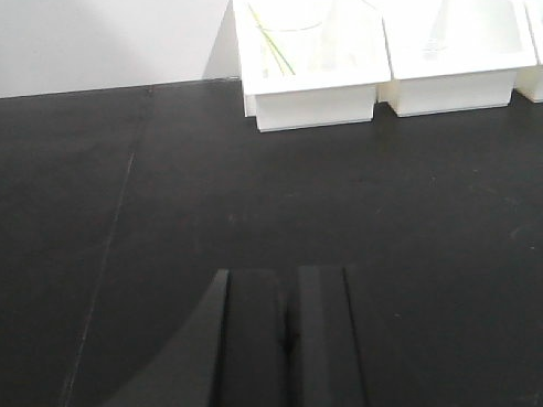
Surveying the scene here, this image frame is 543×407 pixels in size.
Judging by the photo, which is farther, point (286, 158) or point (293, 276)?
point (286, 158)

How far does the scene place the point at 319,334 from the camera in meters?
0.09

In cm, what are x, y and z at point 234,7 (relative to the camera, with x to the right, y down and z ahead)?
(-4.5, -23.7, 64.5)

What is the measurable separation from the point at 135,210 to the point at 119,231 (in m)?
0.03

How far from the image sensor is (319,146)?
22.30 inches

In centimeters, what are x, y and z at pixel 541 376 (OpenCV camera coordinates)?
(14.8, 9.5, 30.3)

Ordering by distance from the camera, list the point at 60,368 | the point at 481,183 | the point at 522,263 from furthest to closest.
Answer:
the point at 481,183, the point at 522,263, the point at 60,368

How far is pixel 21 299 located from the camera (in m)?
0.39

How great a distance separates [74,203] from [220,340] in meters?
0.45

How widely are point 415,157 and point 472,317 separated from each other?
22.0 cm

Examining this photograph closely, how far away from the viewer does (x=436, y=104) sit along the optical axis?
0.61 metres

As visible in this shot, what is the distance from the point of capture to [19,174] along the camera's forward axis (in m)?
0.56

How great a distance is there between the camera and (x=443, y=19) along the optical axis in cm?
74.9

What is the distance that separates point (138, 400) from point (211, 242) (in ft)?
1.19

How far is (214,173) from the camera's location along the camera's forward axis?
0.53 meters

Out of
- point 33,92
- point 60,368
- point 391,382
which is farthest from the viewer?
point 33,92

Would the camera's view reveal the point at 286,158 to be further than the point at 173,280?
Yes

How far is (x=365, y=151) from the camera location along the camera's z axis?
547 mm

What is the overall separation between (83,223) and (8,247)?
0.195ft

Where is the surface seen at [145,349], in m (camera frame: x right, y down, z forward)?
(-0.078, 0.090, 0.343)

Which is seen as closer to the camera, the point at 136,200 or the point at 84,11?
the point at 136,200

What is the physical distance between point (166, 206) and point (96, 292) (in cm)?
11.6

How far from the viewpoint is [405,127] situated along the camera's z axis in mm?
589
